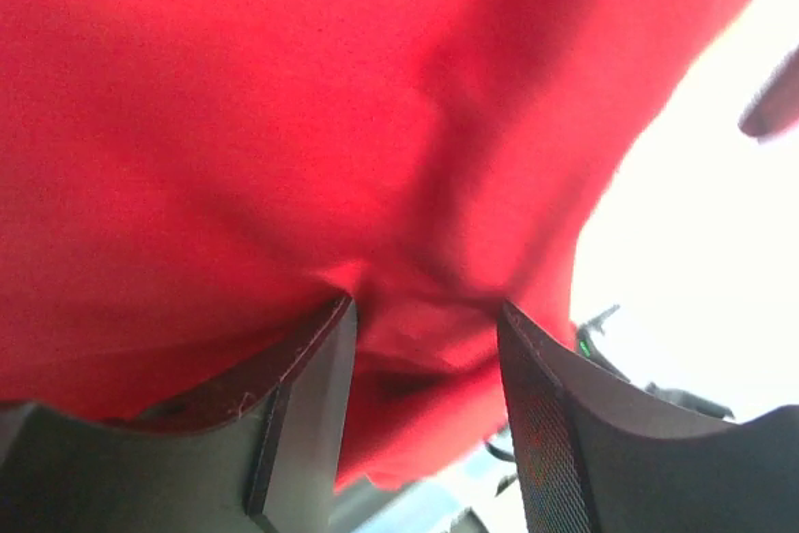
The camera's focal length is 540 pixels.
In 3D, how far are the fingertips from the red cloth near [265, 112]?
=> 0.070 m
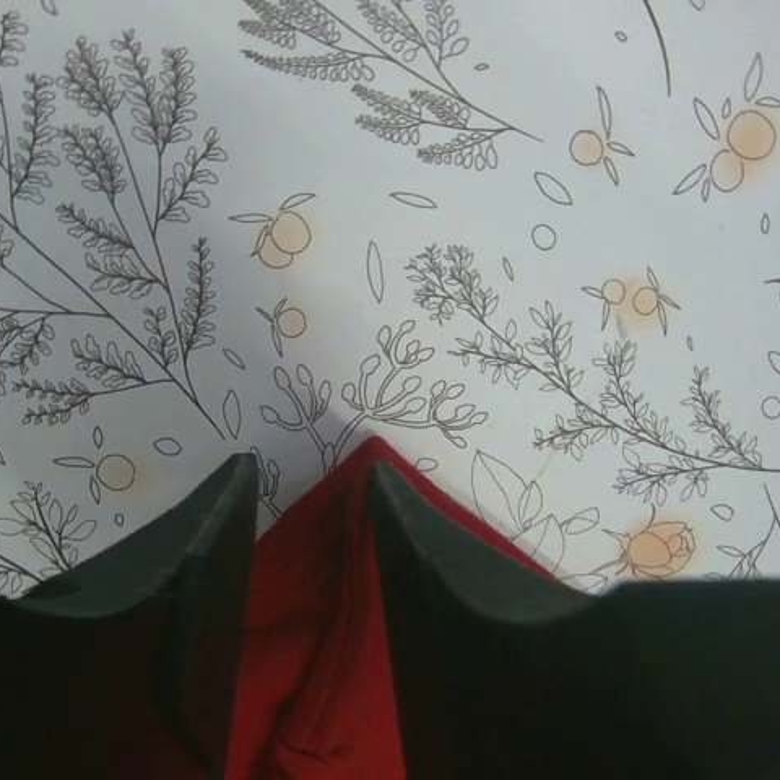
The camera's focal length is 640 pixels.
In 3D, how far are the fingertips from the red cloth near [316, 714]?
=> 0.063 m
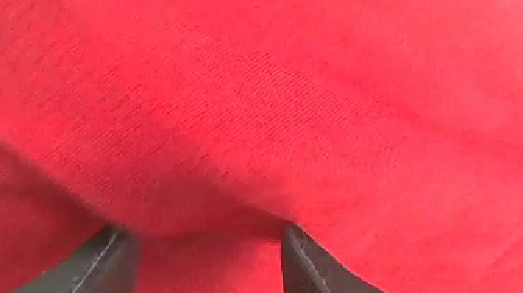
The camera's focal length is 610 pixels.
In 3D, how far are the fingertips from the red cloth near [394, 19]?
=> 0.074 m
